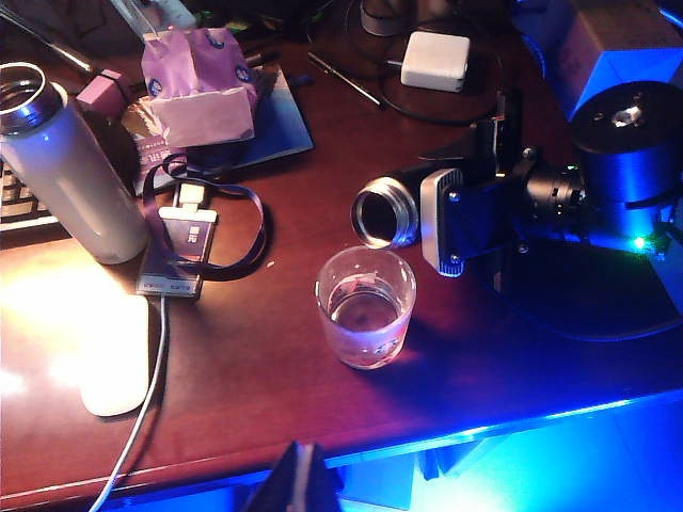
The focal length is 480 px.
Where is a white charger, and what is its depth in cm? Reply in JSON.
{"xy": [435, 59], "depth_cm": 61.1}
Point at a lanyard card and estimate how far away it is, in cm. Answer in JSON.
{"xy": [181, 240], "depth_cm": 50.9}
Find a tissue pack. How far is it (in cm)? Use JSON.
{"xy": [197, 80], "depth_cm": 50.6}
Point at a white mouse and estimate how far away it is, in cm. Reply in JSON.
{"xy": [115, 357], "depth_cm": 44.1}
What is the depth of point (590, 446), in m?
1.180
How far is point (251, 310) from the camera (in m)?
0.472
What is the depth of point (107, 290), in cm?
48.7
